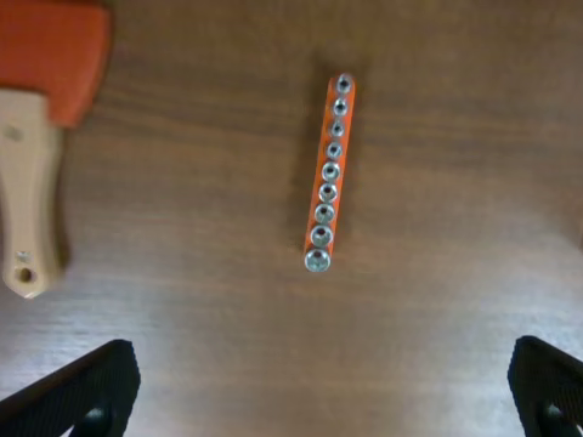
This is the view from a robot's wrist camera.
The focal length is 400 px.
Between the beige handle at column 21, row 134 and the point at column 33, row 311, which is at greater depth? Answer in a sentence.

As for the beige handle at column 21, row 134 and the point at column 33, row 311, the farther away is the point at column 33, row 311.

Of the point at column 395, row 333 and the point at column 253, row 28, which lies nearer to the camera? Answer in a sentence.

Measured from the camera, the closer of the point at column 395, row 333 and the point at column 253, row 28 is the point at column 253, row 28.

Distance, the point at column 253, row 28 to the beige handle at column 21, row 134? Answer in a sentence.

The vector from the point at column 253, row 28 to the beige handle at column 21, row 134 has a length of 0.148 m.

